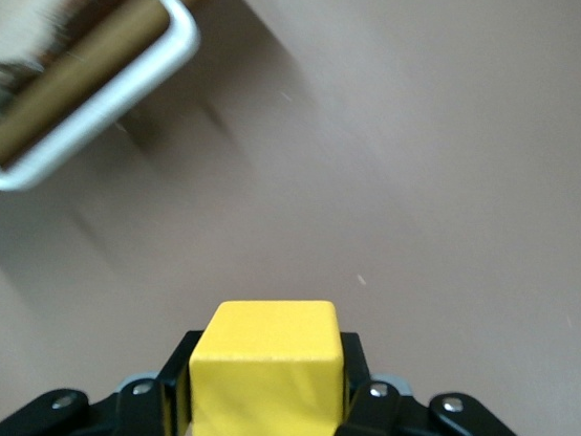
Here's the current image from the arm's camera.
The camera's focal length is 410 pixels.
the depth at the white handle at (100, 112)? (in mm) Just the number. 244
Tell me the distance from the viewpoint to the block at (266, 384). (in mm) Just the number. 146
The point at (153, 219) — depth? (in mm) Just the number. 404
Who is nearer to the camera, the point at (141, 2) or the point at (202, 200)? point at (141, 2)
